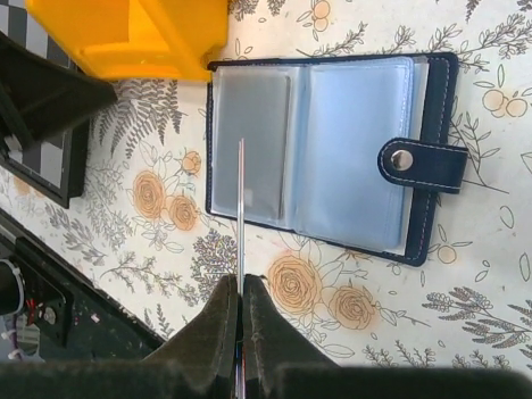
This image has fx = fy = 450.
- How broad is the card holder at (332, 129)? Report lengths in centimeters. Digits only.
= 10.1
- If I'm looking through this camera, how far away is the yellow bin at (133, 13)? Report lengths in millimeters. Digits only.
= 331
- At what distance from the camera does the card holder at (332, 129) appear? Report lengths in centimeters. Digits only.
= 24.3
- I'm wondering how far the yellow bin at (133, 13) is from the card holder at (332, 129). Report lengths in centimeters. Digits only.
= 19.1
